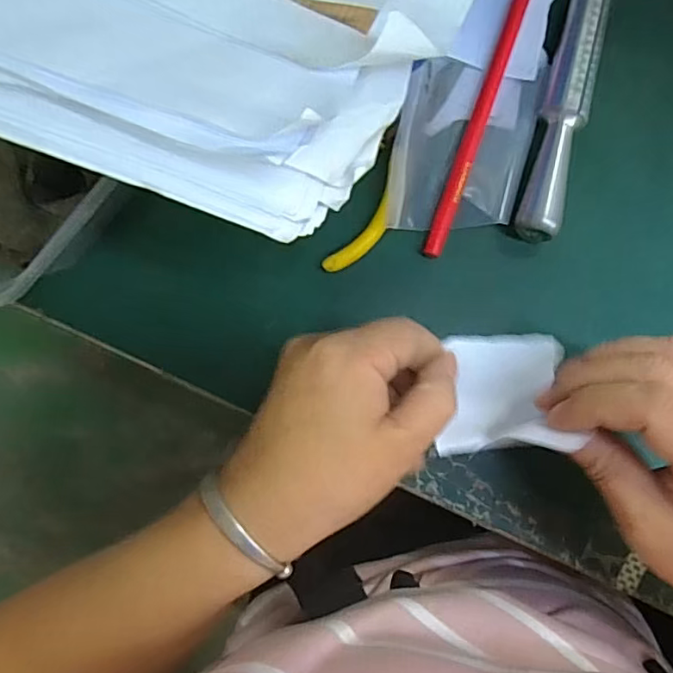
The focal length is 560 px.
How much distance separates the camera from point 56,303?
0.902ft

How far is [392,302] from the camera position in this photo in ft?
0.938

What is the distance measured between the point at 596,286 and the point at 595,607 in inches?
7.29

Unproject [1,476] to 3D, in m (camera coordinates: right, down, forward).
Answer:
(-0.571, 0.252, 1.042)

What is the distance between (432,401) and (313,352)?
0.052 meters

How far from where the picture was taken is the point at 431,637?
0.221 m

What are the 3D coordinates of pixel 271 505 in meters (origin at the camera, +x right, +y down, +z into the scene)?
(-0.022, 0.062, 0.203)

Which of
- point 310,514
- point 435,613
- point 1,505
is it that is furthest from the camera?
point 1,505

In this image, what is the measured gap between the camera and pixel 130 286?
0.277 metres

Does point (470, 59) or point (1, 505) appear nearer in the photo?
point (470, 59)

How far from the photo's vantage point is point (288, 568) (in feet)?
0.699

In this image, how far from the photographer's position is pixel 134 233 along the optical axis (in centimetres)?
27.4

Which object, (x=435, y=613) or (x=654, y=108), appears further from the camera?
(x=654, y=108)

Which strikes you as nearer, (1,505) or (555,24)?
(555,24)

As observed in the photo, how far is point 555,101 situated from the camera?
10.94 inches

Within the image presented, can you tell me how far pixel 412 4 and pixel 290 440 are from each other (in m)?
0.153

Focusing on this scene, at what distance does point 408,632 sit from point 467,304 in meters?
0.159

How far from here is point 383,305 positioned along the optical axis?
285 millimetres

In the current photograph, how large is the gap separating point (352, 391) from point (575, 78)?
0.196 meters

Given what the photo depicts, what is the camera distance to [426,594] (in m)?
0.250

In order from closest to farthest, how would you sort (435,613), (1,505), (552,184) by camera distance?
1. (435,613)
2. (552,184)
3. (1,505)

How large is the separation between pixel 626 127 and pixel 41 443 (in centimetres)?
102.8

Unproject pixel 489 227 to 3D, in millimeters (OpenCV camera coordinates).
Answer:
(80, -54, 283)
